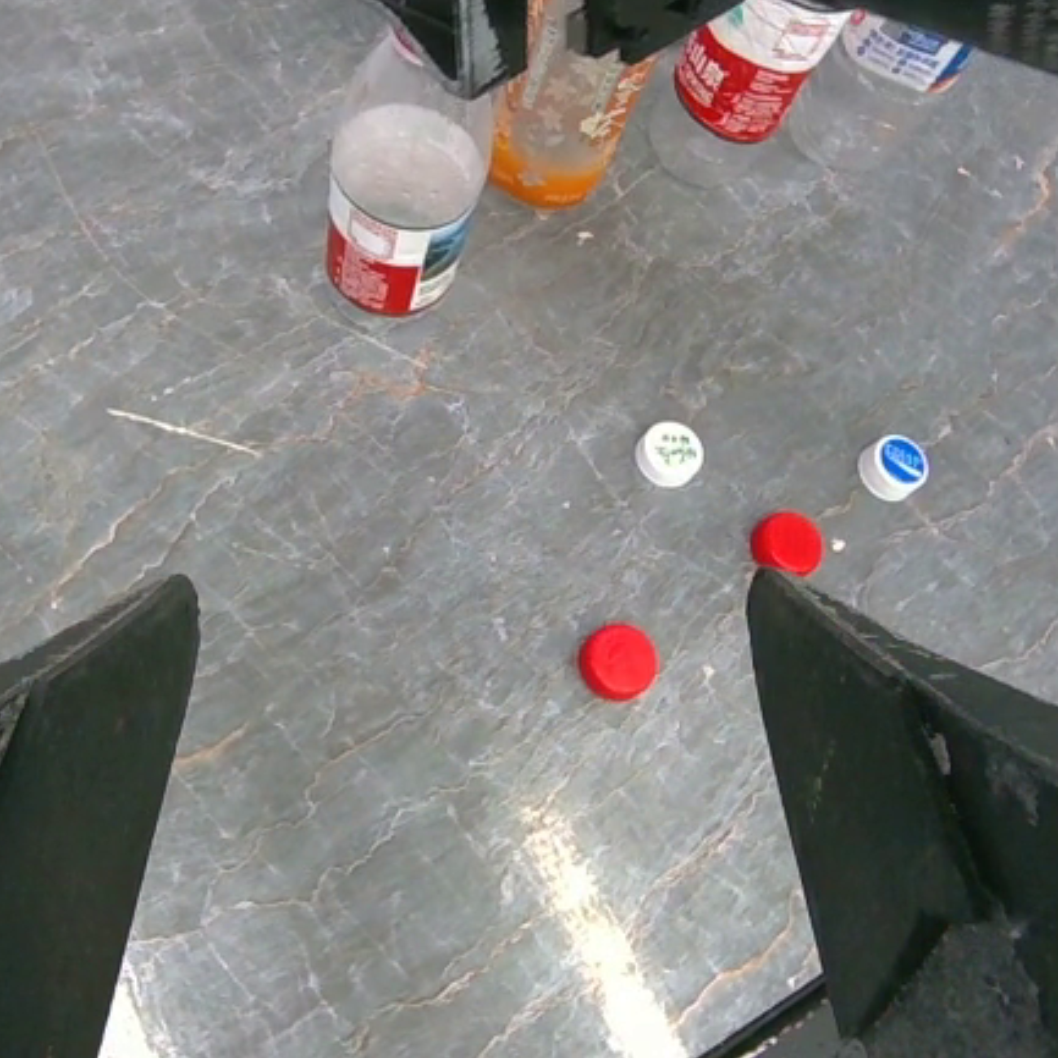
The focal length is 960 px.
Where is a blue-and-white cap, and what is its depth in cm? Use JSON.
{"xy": [893, 467], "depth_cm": 46.9}
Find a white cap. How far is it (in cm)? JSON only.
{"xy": [670, 455], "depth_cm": 44.9}
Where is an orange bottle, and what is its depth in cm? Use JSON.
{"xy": [555, 120], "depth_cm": 44.4}
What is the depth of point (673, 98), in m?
0.56
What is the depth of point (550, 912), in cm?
36.6
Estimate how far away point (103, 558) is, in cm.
38.5
